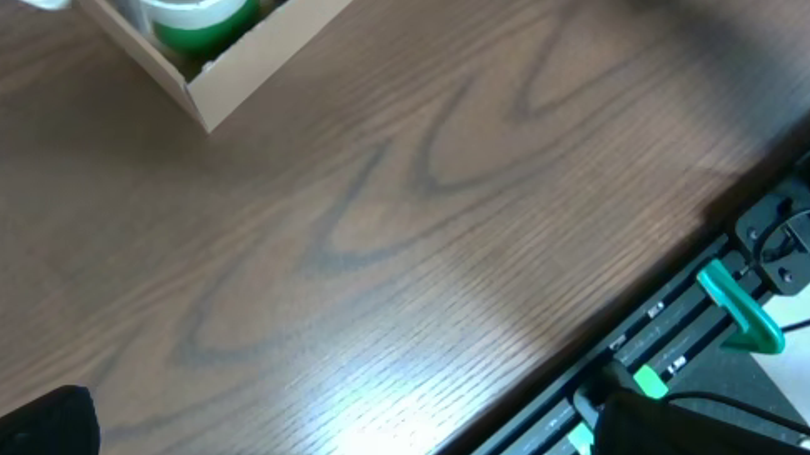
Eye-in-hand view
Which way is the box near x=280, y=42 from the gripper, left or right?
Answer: left
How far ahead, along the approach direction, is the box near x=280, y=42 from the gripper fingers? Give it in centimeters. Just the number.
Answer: 30.7
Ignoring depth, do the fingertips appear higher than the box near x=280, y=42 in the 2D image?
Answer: no
